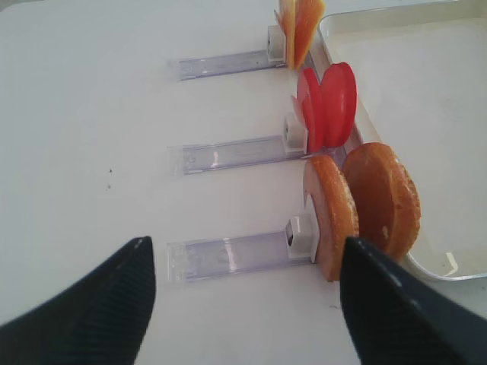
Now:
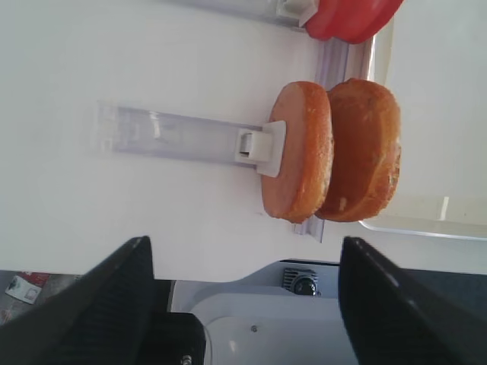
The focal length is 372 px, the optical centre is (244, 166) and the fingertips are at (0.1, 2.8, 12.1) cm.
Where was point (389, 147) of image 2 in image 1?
[391, 165]
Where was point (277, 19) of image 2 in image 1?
[287, 156]
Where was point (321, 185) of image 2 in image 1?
[347, 204]
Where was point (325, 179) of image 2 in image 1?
[348, 199]
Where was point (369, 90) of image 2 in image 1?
[362, 148]
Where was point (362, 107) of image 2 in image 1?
[362, 159]
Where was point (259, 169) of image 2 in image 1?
[311, 255]
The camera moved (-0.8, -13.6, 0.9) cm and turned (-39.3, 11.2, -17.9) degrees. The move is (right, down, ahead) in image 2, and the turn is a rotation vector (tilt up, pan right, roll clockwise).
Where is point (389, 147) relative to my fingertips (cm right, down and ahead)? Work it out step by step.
Match in image 1: (391, 165)
Lens distortion: small
Corrected for the turn = (391, 165) rotated by (39.3, -11.2, 17.9) degrees = (371, -76)
Disparity in y = -76 − 147 = -223 px
Pixels from centre = -76 − 166 = -242 px
Depth = (focal length × move down − pixels from centre × move ahead) / disparity = (372 × (-13.6) − (-242) × 0.9) / (-223) = (-5059.2 − (-217.8)) / (-223) = -4841.4 / (-223) = 21.7 cm
Right of the camera = (x − centre x) × depth / focal length = (389 − 244) × 21.7 / 372 = 8.5 cm
Down from the camera = (y − centre y) × depth / focal length = (147 − 166) × 21.7 / 372 = -1.1 cm
From the fingertips = (right, down, depth) − fingertips = (8.5, -1.1, 21.7) − (0.1, 2.8, 12.1) = (8.4, -3.9, 9.6) cm
Is that point where the fingertips would close? no
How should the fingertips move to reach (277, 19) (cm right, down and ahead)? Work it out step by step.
Match in image 1: (287, 156)
Lens distortion: small
Corrected for the turn = (287, 156) rotated by (39.3, -11.2, 17.9) degrees = (265, -142)
Disparity in y = -142 − 19 = -161 px
Pixels from centre = -142 − 166 = -308 px
Depth = (focal length × move down − pixels from centre × move ahead) / disparity = (372 × (-13.6) − (-308) × 0.9) / (-161) = (-5059.2 − (-277.2)) / (-161) = -4782 / (-161) = 29.7 cm
Right of the camera = (x − centre x) × depth / focal length = (277 − 244) × 29.7 / 372 = 2.6 cm
Down from the camera = (y − centre y) × depth / focal length = (19 − 166) × 29.7 / 372 = -11.7 cm
From the fingertips = (right, down, depth) − fingertips = (2.6, -11.7, 29.7) − (0.1, 2.8, 12.1) = (2.5, -14.5, 17.6) cm
Is that point where the fingertips would close? no
